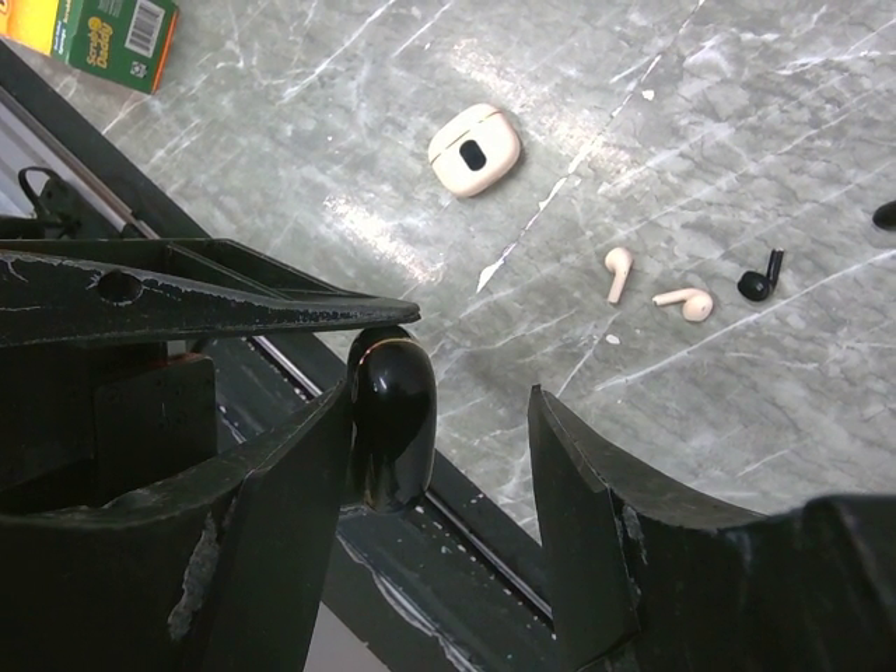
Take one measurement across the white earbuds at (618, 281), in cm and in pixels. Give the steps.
Physical span ≈ 3.0 cm
Endpoints: (618, 247), (618, 300)
Span in the image = 300 - 247 = 53 px
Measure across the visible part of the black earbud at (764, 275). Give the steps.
Physical span ≈ 2.9 cm
Endpoints: (745, 296), (783, 257)
Span in the image = √((783 - 745)² + (296 - 257)²) = 54 px
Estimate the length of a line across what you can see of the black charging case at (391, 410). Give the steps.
Physical span ≈ 5.2 cm
Endpoints: (388, 512), (395, 328)
Span in the image = √((395 - 388)² + (512 - 328)²) = 184 px
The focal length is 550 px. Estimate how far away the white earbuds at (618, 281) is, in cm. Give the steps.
Depth = focal length × physical span / span in the image = 550 × 3.0 / 53 = 31.1 cm
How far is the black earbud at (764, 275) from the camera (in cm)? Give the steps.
Depth = focal length × physical span / span in the image = 550 × 2.9 / 54 = 29.5 cm
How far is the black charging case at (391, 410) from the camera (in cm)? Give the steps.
Depth = focal length × physical span / span in the image = 550 × 5.2 / 184 = 15.5 cm
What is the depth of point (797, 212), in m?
0.29
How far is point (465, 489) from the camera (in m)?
0.38
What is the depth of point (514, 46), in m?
0.34
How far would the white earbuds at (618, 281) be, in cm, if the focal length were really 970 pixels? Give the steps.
Depth = focal length × physical span / span in the image = 970 × 3.0 / 53 = 54.9 cm
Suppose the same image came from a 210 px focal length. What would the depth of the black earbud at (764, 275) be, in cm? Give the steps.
Depth = focal length × physical span / span in the image = 210 × 2.9 / 54 = 11.3 cm
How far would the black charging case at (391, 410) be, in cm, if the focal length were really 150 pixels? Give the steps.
Depth = focal length × physical span / span in the image = 150 × 5.2 / 184 = 4.2 cm
